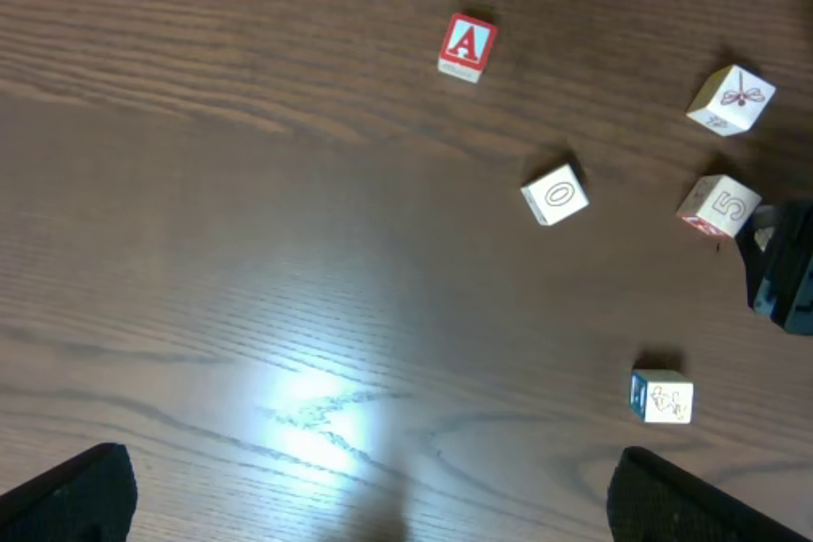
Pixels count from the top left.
Shift needed to aim at the block at column 733, row 96, excluding any forward motion? Answer in a sentence.
Answer:
Aligning the claw with the block at column 733, row 96 in the gripper's frame takes 23.2 centimeters right and 3.8 centimeters up.
How far does the hand need to go straight ahead to be even with the block at column 733, row 96? Answer in a sentence.
Answer:
The forward offset of the block at column 733, row 96 from the gripper's fingertips along the approach axis is 27.4 centimeters.
Are the gripper fingertips closer than 80 centimeters to the cube at column 662, row 389? Answer yes or no.
Answer:
yes
